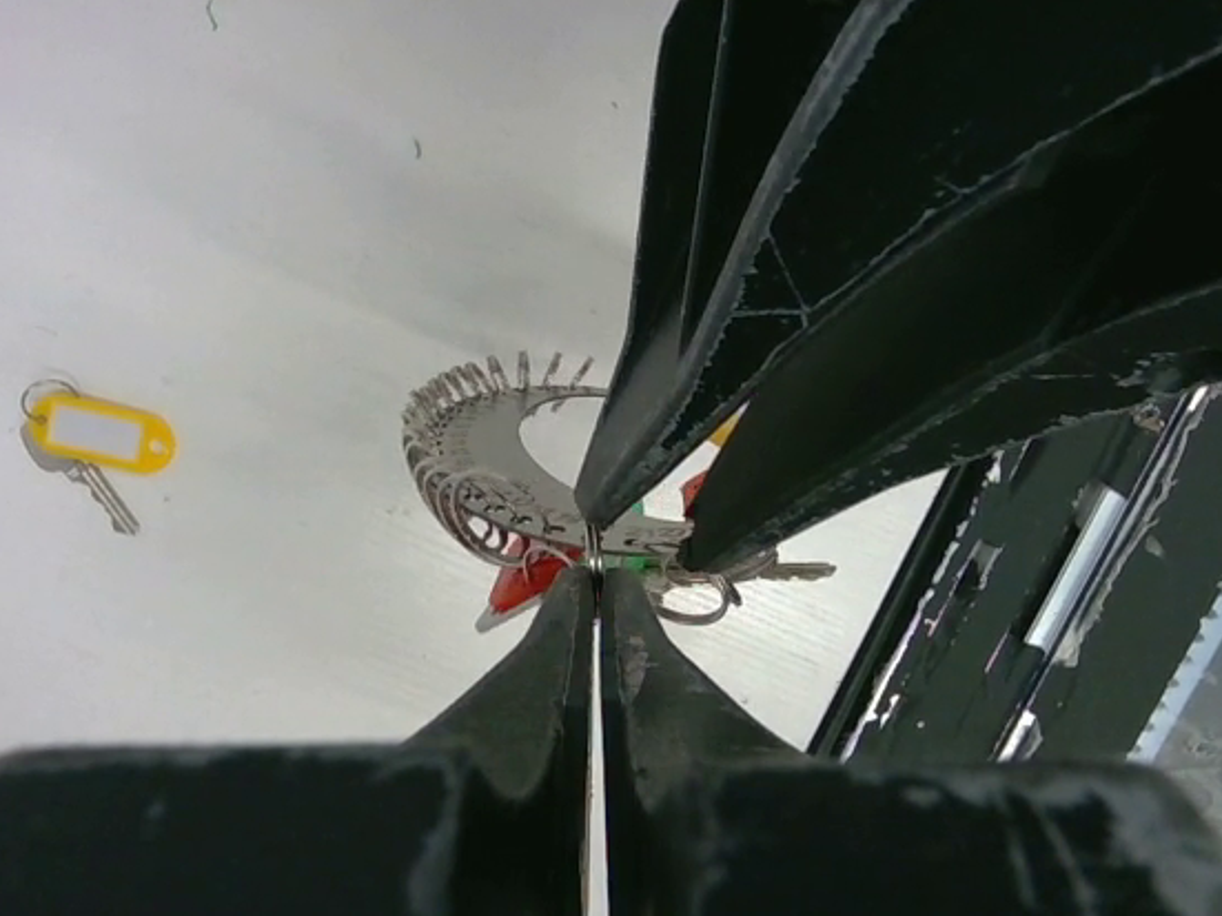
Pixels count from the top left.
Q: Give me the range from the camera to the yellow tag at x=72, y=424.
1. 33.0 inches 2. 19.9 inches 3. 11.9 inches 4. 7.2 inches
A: 3
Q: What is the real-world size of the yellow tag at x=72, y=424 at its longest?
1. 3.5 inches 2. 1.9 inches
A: 2
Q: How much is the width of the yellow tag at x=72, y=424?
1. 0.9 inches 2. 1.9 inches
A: 1
